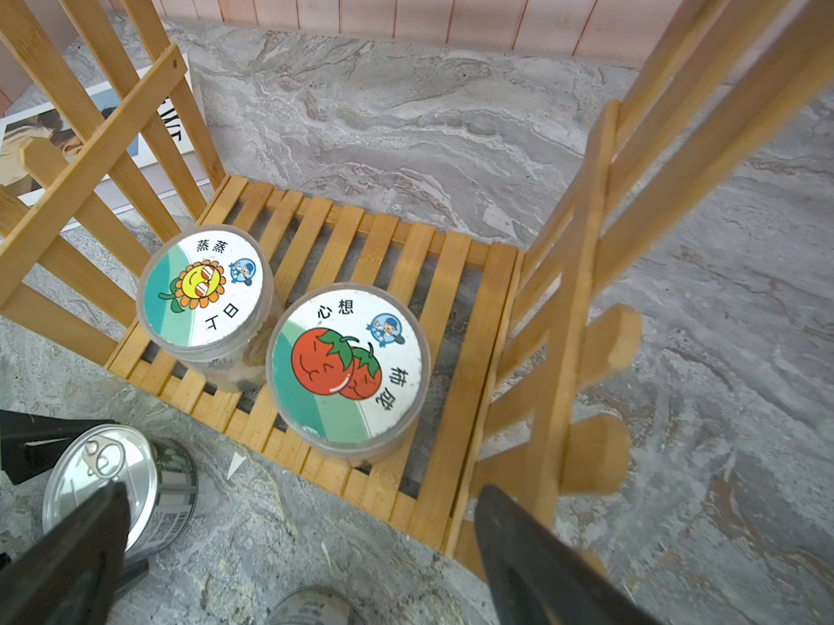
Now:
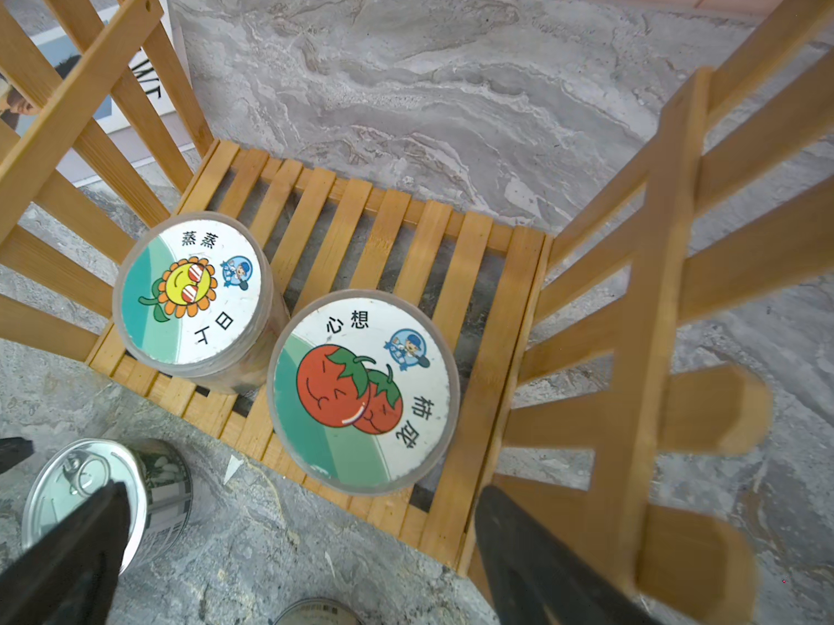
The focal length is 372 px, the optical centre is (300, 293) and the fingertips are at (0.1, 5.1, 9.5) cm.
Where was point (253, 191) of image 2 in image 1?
[258, 218]
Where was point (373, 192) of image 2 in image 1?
[364, 216]
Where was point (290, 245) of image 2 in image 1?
[291, 263]
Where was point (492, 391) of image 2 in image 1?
[473, 386]
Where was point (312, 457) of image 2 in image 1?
[304, 420]
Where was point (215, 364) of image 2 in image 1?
[222, 347]
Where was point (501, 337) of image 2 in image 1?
[480, 340]
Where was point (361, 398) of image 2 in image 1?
[346, 370]
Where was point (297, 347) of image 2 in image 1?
[292, 330]
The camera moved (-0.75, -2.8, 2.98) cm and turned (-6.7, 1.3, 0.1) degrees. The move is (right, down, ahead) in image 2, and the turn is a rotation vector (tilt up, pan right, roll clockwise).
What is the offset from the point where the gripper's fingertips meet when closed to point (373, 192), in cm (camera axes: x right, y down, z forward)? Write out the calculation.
Same point in image 1: (364, 216)
Lens distortion: small
Without the rotation = (364, 216) rotated by (6.7, -1.3, -0.1) degrees = (357, 170)
Parallax in y = 170 - 192 = -22 px
Pixels from centre = 170 - 293 = -123 px
Depth = (focal length * move down - pixels from centre * move ahead) / parallax = (372 * (-2.8) - (-123) * 2.98) / (-22) = (-1041.6 - (-366.54)) / (-22) = -675.06 / (-22) = 30.7 cm
Right of the camera ≈ 6.0 cm
Down from the camera ≈ -7.8 cm
From the fingertips = (right, down, depth) - fingertips = (6.0, -7.8, 30.7) - (0.1, 5.1, 9.5) = (5.9, -12.9, 21.2) cm
Would the fingertips close on that exact spot? no
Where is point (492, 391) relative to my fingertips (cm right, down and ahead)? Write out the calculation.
Same point in image 1: (473, 386)
Lens distortion: small
Without the rotation = (473, 386) rotated by (6.7, -1.3, -0.1) degrees = (459, 340)
Parallax in y = 340 - 391 = -51 px
Pixels from centre = 340 - 293 = 47 px
Depth = (focal length * move down - pixels from centre * move ahead) / parallax = (372 * (-2.8) - 47 * 2.98) / (-51) = (-1041.6 - 140.06) / (-51) = -1181.66 / (-51) = 23.2 cm
Right of the camera ≈ 12.1 cm
Down from the camera ≈ 5.7 cm
From the fingertips = (right, down, depth) - fingertips = (12.1, 5.7, 23.2) - (0.1, 5.1, 9.5) = (12.0, 0.6, 13.7) cm
Would the fingertips close on that exact spot? no
